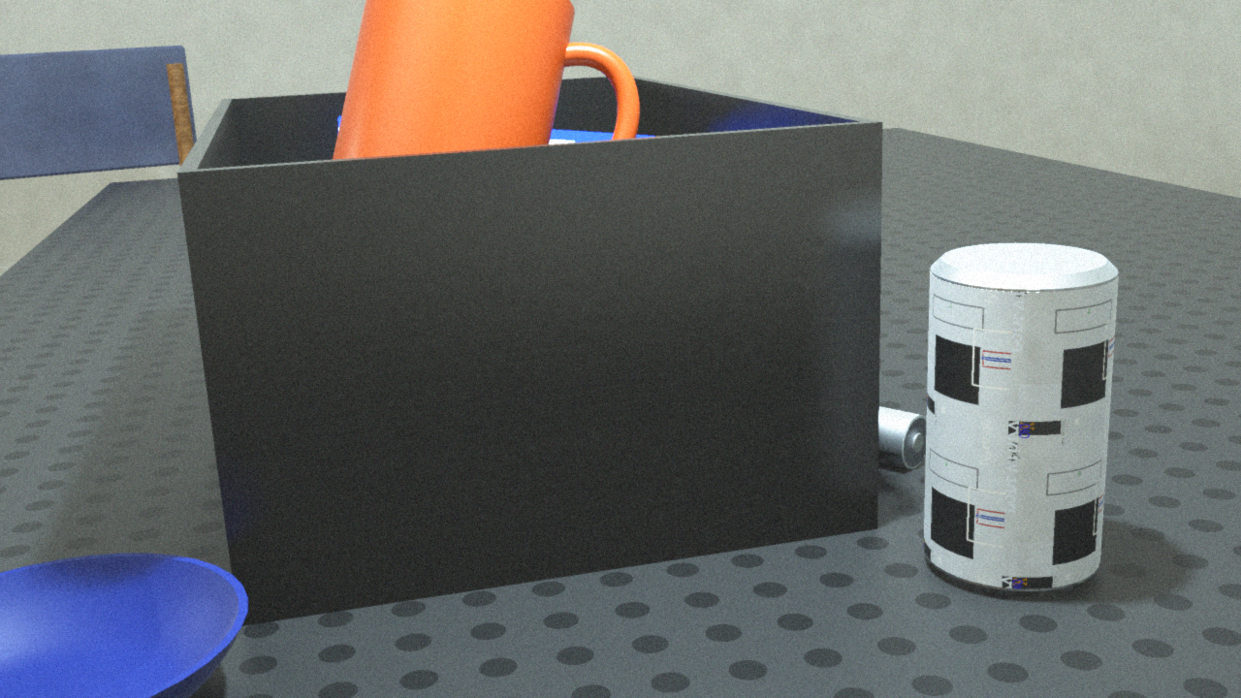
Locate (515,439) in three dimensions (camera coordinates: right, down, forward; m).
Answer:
(-0.040, 0.035, 0.485)

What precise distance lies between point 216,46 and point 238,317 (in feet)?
10.044

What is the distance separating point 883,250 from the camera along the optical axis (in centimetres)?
109.4

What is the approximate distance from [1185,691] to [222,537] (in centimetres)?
38.7

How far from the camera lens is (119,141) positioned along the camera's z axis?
218.4cm

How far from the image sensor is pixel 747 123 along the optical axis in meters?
0.619

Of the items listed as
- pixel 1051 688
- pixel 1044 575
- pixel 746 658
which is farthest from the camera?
pixel 1044 575

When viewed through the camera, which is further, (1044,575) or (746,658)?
(1044,575)

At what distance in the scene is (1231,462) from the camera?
1.939ft

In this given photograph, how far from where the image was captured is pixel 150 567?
1.535ft

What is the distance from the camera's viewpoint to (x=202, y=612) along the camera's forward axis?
1.477 feet

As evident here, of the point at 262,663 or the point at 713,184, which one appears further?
the point at 713,184

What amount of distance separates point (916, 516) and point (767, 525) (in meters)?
0.072

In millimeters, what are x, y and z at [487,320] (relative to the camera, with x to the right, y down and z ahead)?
(-49, -11, 471)

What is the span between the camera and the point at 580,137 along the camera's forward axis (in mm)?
698

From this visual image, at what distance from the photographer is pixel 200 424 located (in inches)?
28.05

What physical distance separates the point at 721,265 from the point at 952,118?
13.188 ft
